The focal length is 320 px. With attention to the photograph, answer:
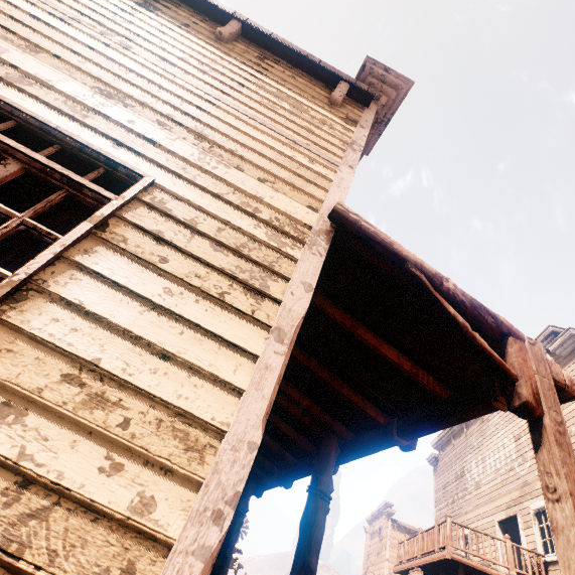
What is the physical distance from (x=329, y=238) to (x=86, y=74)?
2576mm

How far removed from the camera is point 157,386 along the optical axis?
1.47m

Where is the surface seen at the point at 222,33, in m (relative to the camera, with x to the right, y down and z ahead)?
(-0.90, -3.45, 4.30)

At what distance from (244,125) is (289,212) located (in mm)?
1284

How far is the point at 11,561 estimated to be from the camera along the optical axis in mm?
997

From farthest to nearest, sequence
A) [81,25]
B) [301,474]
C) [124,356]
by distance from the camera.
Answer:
[301,474] → [81,25] → [124,356]

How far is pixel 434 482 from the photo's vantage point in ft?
70.3

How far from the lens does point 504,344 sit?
8.34 ft

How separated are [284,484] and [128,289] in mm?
6840

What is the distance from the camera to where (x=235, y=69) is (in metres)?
3.96

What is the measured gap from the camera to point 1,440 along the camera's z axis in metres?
1.15

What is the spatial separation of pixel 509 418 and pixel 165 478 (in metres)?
18.3

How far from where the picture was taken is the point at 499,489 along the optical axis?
1459 centimetres

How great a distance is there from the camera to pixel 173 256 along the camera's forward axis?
1951 millimetres

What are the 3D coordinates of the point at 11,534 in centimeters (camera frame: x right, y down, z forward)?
(-91, 81, 103)

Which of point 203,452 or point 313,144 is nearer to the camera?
point 203,452

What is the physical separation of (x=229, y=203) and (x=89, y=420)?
1.69m

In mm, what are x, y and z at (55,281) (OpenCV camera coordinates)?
(-1168, -31, 1569)

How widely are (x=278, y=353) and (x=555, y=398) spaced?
1.97 meters

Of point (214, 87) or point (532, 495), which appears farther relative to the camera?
point (532, 495)

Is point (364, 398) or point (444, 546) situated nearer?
point (364, 398)

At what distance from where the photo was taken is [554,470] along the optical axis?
1.95 m

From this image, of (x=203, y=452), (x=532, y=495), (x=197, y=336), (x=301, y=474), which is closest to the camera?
(x=203, y=452)
